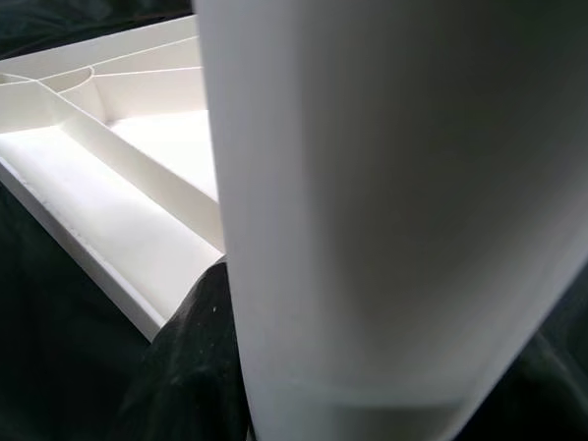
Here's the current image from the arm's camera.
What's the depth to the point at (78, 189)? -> 19.6 centimetres
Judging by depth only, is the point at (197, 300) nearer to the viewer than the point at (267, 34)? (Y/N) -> N
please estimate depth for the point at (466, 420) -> 6.4 centimetres
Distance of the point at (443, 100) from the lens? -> 4.1 centimetres
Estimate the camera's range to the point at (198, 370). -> 5.7 centimetres
